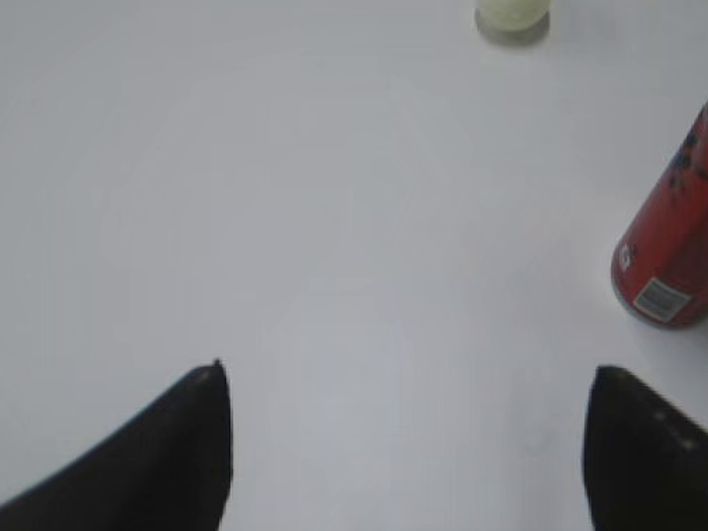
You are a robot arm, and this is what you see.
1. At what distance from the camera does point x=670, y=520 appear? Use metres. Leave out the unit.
0.087
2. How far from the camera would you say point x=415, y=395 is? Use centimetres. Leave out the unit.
32.2
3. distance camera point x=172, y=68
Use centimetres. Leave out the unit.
41.7
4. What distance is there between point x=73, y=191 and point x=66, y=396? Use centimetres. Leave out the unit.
11.3
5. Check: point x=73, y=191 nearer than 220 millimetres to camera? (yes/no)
no
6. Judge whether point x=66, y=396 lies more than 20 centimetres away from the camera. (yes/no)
yes
